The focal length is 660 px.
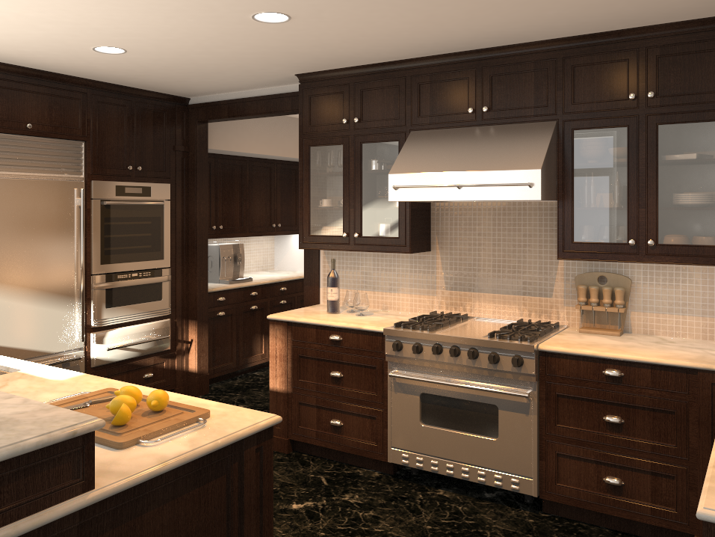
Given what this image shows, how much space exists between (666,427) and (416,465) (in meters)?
1.40

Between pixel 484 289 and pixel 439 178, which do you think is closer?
pixel 439 178

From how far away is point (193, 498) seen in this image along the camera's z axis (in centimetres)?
207

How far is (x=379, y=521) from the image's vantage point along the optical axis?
3.57 m

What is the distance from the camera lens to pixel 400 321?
13.3 ft

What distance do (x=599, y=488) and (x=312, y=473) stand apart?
1.67 metres

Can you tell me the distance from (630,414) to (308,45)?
104 inches

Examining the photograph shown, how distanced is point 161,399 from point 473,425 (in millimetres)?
2050

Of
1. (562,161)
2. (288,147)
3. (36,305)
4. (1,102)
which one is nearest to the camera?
(562,161)

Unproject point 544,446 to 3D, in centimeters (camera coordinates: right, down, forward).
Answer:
(99, 93, 359)

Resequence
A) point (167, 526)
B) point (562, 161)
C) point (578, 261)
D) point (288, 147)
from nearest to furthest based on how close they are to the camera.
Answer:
point (167, 526)
point (562, 161)
point (578, 261)
point (288, 147)

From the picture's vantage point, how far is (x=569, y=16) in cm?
321

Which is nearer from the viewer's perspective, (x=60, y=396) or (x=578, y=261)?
(x=60, y=396)

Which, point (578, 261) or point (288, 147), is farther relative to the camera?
point (288, 147)

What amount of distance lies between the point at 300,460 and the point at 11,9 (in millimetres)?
3101

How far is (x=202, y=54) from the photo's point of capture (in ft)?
13.2

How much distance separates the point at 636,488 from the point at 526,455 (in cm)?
54

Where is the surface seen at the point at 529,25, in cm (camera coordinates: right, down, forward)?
(91, -128, 339)

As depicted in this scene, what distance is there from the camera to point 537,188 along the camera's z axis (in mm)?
3496

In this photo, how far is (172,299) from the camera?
222 inches

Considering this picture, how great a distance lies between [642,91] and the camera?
11.3 ft

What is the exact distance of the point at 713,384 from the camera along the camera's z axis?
124 inches

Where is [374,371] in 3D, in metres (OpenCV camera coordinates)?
(0.11, 0.63, 4.13)
